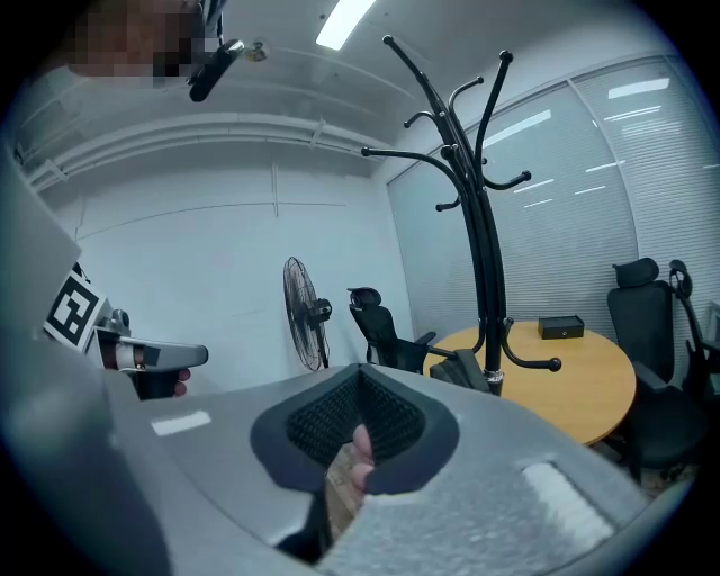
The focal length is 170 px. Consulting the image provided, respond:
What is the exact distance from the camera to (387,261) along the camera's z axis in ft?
6.774

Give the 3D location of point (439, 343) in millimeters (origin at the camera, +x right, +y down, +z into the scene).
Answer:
(469, 353, 922)

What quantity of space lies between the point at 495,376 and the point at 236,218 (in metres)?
1.974

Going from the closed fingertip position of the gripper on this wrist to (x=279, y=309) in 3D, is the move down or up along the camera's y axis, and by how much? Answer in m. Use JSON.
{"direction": "down", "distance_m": 0.193}

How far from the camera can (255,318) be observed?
1402 mm

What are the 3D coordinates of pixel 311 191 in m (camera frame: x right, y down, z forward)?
(-0.554, -1.045, 1.741)

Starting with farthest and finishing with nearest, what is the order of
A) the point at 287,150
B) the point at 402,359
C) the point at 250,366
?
the point at 287,150 > the point at 250,366 > the point at 402,359

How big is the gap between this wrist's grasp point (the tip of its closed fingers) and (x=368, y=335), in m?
1.298

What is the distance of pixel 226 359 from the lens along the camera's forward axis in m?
1.229

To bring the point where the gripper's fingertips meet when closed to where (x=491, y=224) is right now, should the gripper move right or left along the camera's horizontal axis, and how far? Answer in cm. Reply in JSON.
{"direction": "right", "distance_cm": 23.2}

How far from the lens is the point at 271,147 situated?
151.4cm

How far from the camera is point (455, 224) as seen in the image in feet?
4.481

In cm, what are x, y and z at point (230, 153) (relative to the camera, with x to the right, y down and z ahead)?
(-140.1, -140.8, 128.2)

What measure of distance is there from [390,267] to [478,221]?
1.827 metres

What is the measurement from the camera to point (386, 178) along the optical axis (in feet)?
6.327

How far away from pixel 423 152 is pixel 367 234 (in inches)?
43.68

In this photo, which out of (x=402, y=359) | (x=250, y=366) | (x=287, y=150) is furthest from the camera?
(x=287, y=150)

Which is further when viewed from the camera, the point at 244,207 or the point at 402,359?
the point at 244,207

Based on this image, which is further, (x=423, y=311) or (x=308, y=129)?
(x=423, y=311)

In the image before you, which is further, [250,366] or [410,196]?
[410,196]

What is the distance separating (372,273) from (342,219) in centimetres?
72.4

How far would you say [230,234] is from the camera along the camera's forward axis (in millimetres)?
1314

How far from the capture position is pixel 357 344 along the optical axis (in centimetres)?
187.6

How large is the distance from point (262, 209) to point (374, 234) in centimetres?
128.8

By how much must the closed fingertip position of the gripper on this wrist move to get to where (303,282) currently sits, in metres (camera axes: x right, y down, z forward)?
(-0.378, -0.061, 1.006)

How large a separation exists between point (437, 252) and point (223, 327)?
2124mm

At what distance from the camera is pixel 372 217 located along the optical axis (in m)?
2.080
